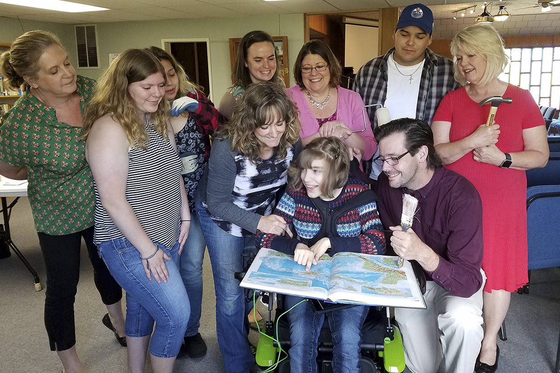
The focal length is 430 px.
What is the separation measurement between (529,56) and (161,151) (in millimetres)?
13339

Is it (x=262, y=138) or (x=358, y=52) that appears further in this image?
(x=358, y=52)

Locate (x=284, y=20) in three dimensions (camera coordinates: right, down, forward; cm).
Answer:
(8, -290, 754)

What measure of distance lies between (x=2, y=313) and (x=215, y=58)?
6045mm

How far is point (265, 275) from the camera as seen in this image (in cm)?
153

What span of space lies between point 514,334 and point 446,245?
4.01 ft

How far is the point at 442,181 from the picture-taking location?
182cm

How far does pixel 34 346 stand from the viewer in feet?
8.36

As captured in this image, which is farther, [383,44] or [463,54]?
[383,44]

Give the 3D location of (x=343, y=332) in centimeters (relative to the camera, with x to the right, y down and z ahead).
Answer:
(24, 55, 163)

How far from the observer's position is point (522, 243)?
2.05m

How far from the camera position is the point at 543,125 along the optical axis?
2009 mm

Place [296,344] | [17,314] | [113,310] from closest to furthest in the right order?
[296,344] → [113,310] → [17,314]

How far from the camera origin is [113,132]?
1531 mm

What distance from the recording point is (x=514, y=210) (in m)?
2.00

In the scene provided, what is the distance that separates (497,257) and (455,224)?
17.7 inches

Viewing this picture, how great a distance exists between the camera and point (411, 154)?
178cm

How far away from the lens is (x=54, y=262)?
192 centimetres

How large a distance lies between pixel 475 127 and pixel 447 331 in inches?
37.0

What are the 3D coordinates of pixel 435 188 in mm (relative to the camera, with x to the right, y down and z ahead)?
(654, 9, 1821)

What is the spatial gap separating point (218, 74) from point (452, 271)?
706 centimetres

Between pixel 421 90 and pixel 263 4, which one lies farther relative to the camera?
pixel 263 4

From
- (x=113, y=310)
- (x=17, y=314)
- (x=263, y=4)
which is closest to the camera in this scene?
(x=113, y=310)
